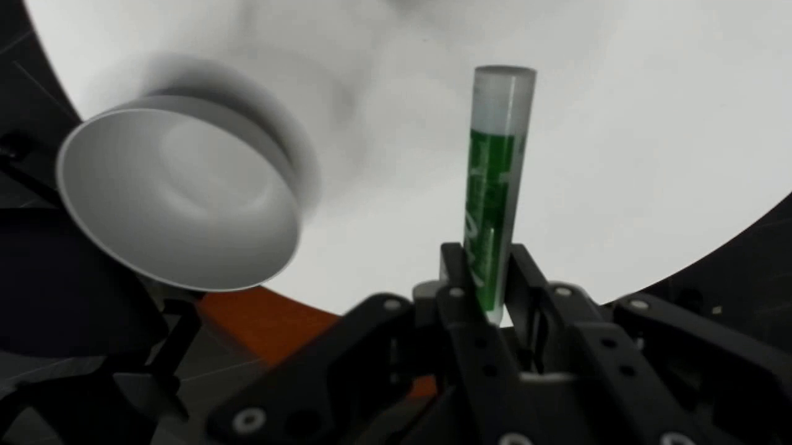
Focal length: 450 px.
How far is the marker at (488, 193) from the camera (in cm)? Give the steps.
Physical size ≈ 1.5 cm
Endpoints: (466, 190), (518, 197)
Apparent size = √((518 − 466)² + (197 − 190)²) = 52 px
Distance = focal length × physical size / apparent size = 450 × 1.5 / 52 = 13.0 cm
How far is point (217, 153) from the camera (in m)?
0.378
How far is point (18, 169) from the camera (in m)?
1.342
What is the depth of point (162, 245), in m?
0.400
